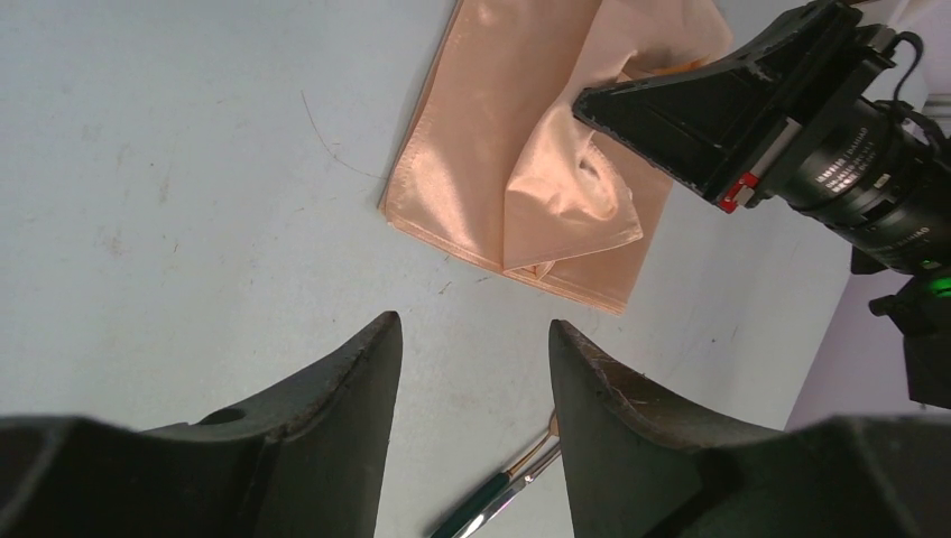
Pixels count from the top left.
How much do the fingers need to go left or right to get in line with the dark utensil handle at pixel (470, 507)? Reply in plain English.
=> Estimate: 0.004 meters left.
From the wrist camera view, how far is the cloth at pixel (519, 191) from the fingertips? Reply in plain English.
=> I'd put it at 0.172 meters.
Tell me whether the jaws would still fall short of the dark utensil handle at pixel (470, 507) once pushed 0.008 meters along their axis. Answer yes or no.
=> yes
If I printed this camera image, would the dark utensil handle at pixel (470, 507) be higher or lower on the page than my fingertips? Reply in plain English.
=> In the camera image, the dark utensil handle at pixel (470, 507) appears lower than the fingertips.
